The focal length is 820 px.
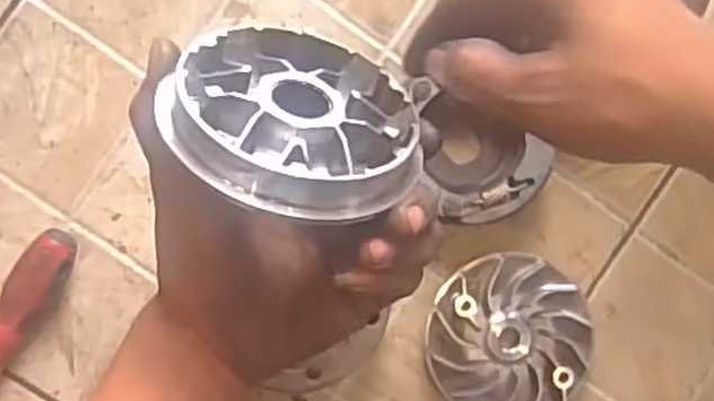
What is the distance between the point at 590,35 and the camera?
28.9 cm

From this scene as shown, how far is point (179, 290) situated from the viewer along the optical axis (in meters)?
0.340

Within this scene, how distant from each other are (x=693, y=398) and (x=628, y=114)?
0.337 m

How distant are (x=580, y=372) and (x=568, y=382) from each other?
0.046ft

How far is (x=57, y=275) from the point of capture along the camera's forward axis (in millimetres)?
481

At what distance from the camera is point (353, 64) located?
1.160 ft

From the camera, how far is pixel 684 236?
551 millimetres

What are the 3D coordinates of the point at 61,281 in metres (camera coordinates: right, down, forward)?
(-0.175, 0.048, 0.483)

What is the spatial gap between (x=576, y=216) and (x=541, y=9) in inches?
10.36

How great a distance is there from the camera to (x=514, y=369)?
52.8 cm

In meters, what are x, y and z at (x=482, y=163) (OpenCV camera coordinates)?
(0.081, -0.024, 0.533)

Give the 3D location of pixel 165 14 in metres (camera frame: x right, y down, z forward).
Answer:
(-0.120, -0.116, 0.520)

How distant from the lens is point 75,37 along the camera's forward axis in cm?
51.2

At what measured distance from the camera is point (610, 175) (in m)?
0.545

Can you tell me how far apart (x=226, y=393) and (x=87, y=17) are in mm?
278

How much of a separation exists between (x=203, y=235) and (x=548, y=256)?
0.914 ft

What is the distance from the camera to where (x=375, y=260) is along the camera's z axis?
1.016 ft

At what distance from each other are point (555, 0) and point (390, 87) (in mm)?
76
